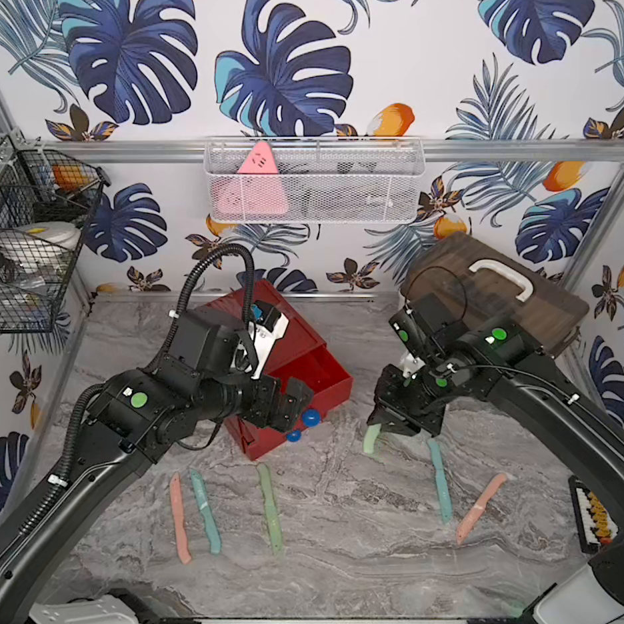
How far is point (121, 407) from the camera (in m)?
0.464
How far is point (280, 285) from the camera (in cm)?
126.1
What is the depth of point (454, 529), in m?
0.884
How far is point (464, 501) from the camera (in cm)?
91.5
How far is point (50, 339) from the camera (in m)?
1.132
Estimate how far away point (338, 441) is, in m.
0.988
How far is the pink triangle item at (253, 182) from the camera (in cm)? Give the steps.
Edges: (253, 149), (253, 215)
Actual span ≈ 11.6 cm
Apparent span = 215 − 149 = 66 px
Focal length ≈ 500 px
Depth = focal length × actual span / apparent span = 500 × 11.6 / 66 = 87.9 cm
